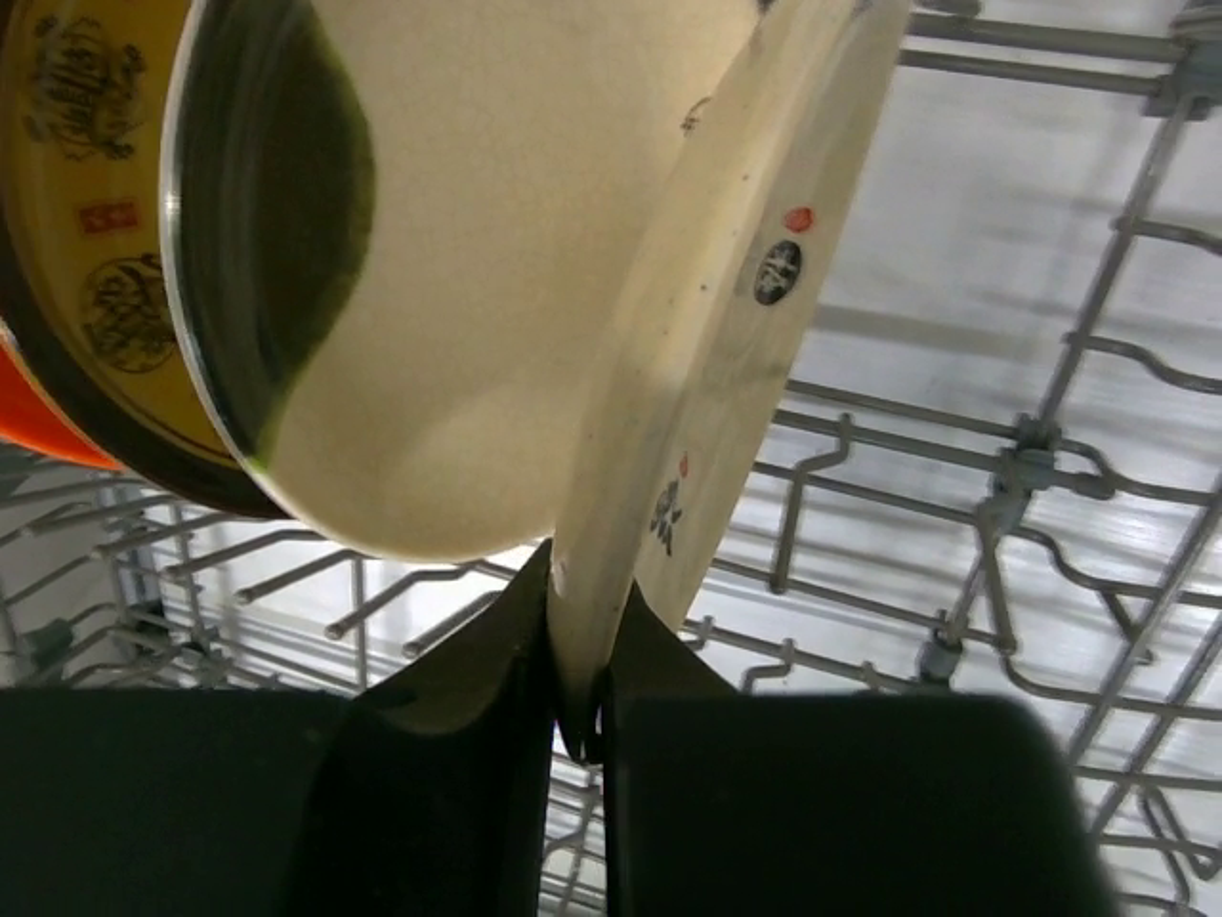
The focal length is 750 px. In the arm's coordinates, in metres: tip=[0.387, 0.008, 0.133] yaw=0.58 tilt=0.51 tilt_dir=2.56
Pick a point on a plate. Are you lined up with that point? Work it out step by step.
Plate: at (409, 190)
Where the gripper would land: (672, 375)
Gap right in the image ≈ -0.035 m
Gap up in the image ≈ 0.066 m
Image right, in the arm's axes = (cos(yaw), sin(yaw)) = (cos(0.58), sin(0.58)) = (0.836, 0.548)
Image up, in the arm's axes = (-sin(yaw), cos(yaw)) = (-0.548, 0.836)
Move = gap right · image right + gap up · image up = -0.035 · (0.836, 0.548) + 0.066 · (-0.548, 0.836) = (-0.065, 0.036) m
New position = tip + move = (0.387, 0.008) + (-0.065, 0.036) = (0.322, 0.044) m
Length of the move = √((-0.065)² + 0.036²) = 0.074 m
Lined up (within 0.02 m)? 0.074 ≥ 0.02, so no
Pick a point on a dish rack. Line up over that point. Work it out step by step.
Dish rack: at (218, 600)
Where the gripper would land: (672, 375)
Gap right in the image ≈ -0.218 m
Gap up in the image ≈ -0.130 m
Image right, in the arm's axes = (cos(yaw), sin(yaw)) = (cos(0.58), sin(0.58)) = (0.836, 0.548)
Image up, in the arm's axes = (-sin(yaw), cos(yaw)) = (-0.548, 0.836)
Move = gap right · image right + gap up · image up = -0.218 · (0.836, 0.548) + (-0.130) · (-0.548, 0.836) = (-0.111, -0.228) m
New position = tip + move = (0.387, 0.008) + (-0.111, -0.228) = (0.276, -0.220) m
Length of the move = √((-0.111)² + (-0.228)²) = 0.254 m
Lined up to begin with (within 0.02 m)? 0.254 ≥ 0.02, so no
